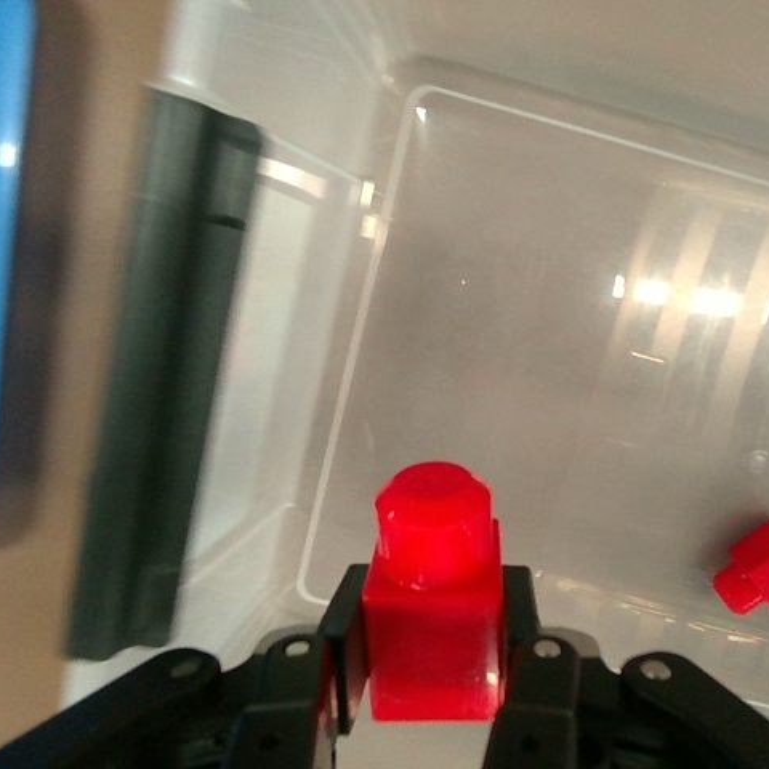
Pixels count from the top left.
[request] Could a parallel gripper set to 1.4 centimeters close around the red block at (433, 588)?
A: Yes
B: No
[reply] B: No
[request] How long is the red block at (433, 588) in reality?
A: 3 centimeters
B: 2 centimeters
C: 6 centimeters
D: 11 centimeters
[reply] C: 6 centimeters
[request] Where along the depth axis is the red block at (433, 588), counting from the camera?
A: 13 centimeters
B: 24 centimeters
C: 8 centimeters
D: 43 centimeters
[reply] A: 13 centimeters
